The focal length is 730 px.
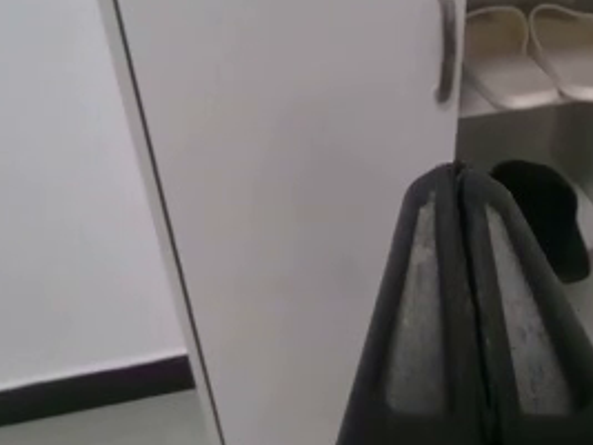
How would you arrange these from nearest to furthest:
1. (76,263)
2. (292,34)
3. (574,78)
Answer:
(292,34) < (574,78) < (76,263)

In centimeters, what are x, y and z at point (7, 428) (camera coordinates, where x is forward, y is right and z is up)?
(107.6, -39.8, -28.8)

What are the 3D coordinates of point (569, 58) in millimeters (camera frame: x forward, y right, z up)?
(679, 267, 160)

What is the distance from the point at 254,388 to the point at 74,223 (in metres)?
0.327

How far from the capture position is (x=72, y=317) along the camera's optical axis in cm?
99.2

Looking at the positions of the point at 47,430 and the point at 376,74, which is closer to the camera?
the point at 376,74

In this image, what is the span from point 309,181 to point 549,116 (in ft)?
1.559

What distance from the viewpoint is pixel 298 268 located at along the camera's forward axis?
632mm

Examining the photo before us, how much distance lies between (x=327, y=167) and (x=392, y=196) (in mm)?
67

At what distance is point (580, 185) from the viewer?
869mm

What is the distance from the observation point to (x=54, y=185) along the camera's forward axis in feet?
2.837

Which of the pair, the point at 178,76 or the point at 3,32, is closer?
the point at 178,76

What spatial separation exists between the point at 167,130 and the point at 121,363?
0.617m

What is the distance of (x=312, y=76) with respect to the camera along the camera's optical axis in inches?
20.41

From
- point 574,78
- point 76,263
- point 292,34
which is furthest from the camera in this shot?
point 76,263

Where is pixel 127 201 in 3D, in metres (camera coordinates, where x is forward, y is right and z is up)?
(0.892, -0.195, 0.025)

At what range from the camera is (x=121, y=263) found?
0.950m

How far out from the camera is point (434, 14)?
507 mm

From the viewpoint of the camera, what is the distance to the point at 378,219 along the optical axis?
0.615 m

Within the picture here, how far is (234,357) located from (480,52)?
374 mm

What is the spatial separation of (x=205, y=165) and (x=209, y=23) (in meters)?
0.110

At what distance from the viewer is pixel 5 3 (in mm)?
733
